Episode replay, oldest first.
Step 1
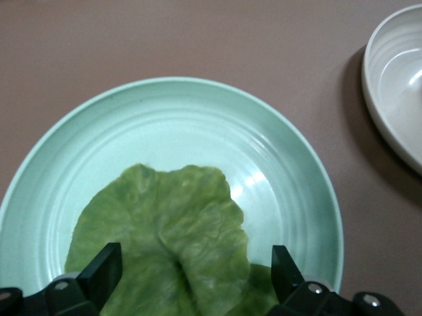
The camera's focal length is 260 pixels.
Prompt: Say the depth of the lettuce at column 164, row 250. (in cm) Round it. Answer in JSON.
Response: {"answer_cm": 15}

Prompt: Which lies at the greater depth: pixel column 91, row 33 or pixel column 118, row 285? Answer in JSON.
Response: {"answer": "pixel column 91, row 33"}

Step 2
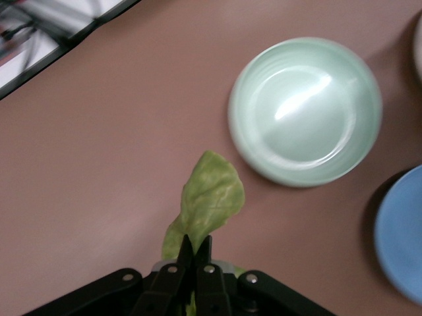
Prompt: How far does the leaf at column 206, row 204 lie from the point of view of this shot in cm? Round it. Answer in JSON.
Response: {"answer_cm": 15}

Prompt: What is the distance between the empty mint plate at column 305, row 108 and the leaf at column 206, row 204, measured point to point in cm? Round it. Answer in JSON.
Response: {"answer_cm": 26}

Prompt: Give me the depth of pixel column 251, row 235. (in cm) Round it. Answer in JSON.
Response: {"answer_cm": 36}

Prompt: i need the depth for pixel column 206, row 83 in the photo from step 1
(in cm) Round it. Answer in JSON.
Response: {"answer_cm": 19}

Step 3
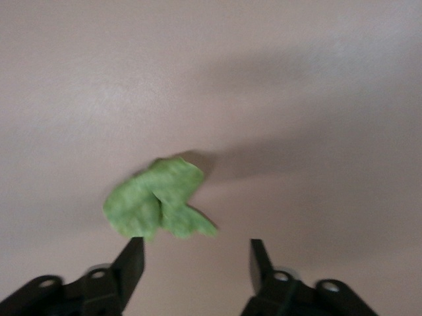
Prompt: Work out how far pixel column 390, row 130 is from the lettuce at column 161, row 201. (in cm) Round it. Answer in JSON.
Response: {"answer_cm": 26}

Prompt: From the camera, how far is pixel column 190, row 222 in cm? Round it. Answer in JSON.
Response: {"answer_cm": 28}

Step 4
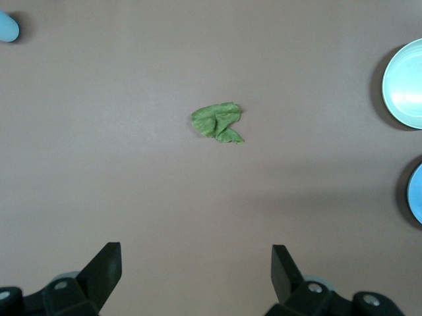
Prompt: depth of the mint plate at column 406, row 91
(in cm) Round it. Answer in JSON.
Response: {"answer_cm": 58}

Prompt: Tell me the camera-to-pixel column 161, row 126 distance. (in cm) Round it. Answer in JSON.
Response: {"answer_cm": 63}

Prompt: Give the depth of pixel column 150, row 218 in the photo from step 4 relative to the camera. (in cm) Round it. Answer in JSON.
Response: {"answer_cm": 64}

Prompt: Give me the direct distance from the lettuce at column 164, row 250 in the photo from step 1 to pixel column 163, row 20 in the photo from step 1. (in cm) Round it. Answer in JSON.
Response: {"answer_cm": 21}

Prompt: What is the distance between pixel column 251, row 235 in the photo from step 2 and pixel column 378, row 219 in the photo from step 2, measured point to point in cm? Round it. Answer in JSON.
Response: {"answer_cm": 17}

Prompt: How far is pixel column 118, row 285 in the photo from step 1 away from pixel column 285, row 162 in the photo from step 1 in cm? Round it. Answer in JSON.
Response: {"answer_cm": 13}

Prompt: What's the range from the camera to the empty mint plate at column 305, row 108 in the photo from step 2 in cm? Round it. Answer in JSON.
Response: {"answer_cm": 35}

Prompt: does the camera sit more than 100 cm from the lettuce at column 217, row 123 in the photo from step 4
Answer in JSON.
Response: {"answer": false}

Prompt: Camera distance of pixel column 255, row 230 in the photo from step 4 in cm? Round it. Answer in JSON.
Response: {"answer_cm": 63}

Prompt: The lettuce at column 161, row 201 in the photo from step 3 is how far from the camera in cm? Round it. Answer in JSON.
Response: {"answer_cm": 27}

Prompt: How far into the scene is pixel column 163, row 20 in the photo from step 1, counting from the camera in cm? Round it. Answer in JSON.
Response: {"answer_cm": 25}

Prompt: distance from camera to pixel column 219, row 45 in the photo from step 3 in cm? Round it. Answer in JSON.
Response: {"answer_cm": 24}

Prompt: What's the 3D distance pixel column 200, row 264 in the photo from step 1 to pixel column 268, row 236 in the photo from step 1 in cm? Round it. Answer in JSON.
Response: {"answer_cm": 5}

